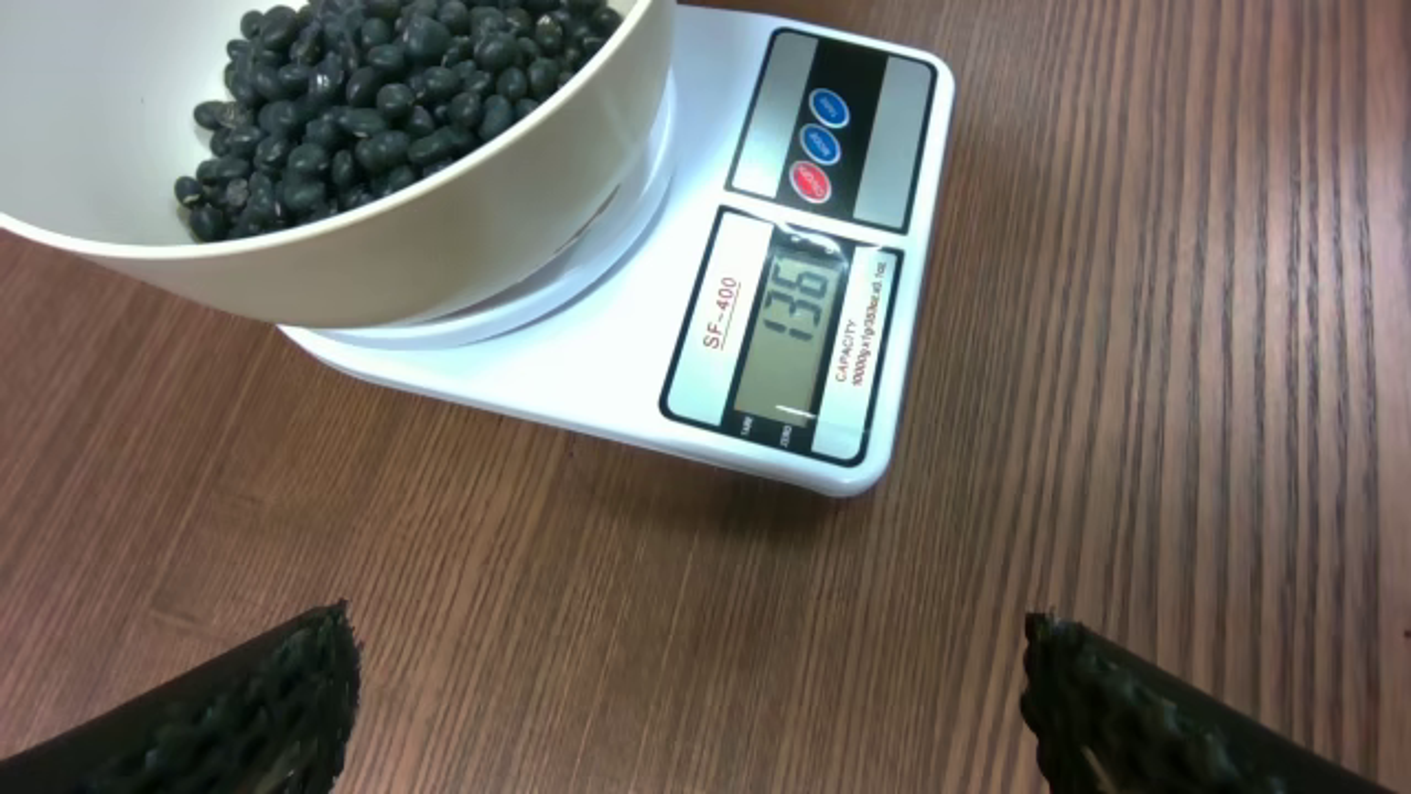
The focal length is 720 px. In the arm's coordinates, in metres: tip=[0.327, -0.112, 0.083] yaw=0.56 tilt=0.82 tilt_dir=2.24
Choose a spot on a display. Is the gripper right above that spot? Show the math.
Display: pixel (790, 338)
Going straight down, the gripper lands at: (749, 661)
Gap right in the picture: about 0.013 m
Gap up in the picture: about 0.084 m
Picture right, in the arm's axes = (cos(yaw), sin(yaw)) = (cos(0.56), sin(0.56)) = (0.847, 0.531)
Picture up, in the arm's axes = (-sin(yaw), cos(yaw)) = (-0.531, 0.847)
Move = gap right * picture right + gap up * picture up = 0.013 * (0.847, 0.531) + 0.084 * (-0.531, 0.847) = (-0.034, 0.078) m
New position = tip + move = (0.327, -0.112) + (-0.034, 0.078) = (0.293, -0.034) m
Length of the move = sqrt((-0.034)^2 + 0.078^2) = 0.085 m
Lined up (within 0.02 m)? 0.085 >= 0.02, so no
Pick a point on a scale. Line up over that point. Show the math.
Scale: pixel (702, 340)
Going straight down, the gripper lands at: (749, 661)
Gap right in the picture: about -0.011 m
Gap up in the picture: about 0.082 m
Picture right, in the arm's axes = (cos(yaw), sin(yaw)) = (cos(0.56), sin(0.56)) = (0.847, 0.531)
Picture up, in the arm's axes = (-sin(yaw), cos(yaw)) = (-0.531, 0.847)
Move = gap right * picture right + gap up * picture up = -0.011 * (0.847, 0.531) + 0.082 * (-0.531, 0.847) = (-0.053, 0.064) m
New position = tip + move = (0.327, -0.112) + (-0.053, 0.064) = (0.274, -0.048) m
Length of the move = sqrt((-0.053)^2 + 0.064^2) = 0.083 m
Lined up before moving (within 0.02 m)? 0.083 >= 0.02, so no
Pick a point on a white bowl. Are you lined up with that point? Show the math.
White bowl: pixel (111, 65)
Going straight down, the gripper lands at: (749, 661)
Gap right in the picture: about -0.165 m
Gap up in the picture: about 0.149 m
Picture right, in the arm's axes = (cos(yaw), sin(yaw)) = (cos(0.56), sin(0.56)) = (0.847, 0.531)
Picture up, in the arm's axes = (-sin(yaw), cos(yaw)) = (-0.531, 0.847)
Move = gap right * picture right + gap up * picture up = -0.165 * (0.847, 0.531) + 0.149 * (-0.531, 0.847) = (-0.219, 0.039) m
New position = tip + move = (0.327, -0.112) + (-0.219, 0.039) = (0.108, -0.073) m
Length of the move = sqrt((-0.219)^2 + 0.039^2) = 0.222 m
Lined up (within 0.02 m)? 0.222 >= 0.02, so no
